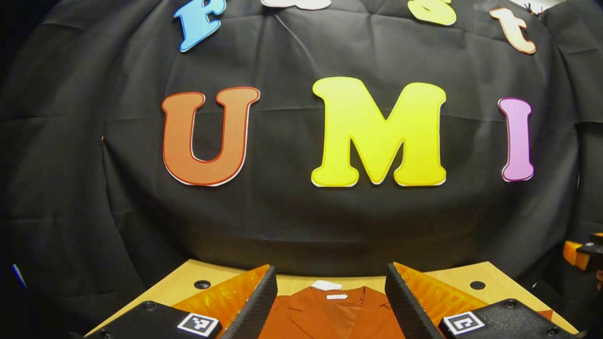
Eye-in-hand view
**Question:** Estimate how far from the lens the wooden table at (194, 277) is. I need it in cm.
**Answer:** around 59.4 cm

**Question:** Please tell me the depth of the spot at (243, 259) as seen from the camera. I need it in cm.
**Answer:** around 62.4 cm

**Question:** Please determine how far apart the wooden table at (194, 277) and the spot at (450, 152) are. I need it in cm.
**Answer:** around 84.4 cm

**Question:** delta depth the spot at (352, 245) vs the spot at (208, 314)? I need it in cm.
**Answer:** around 47.5 cm

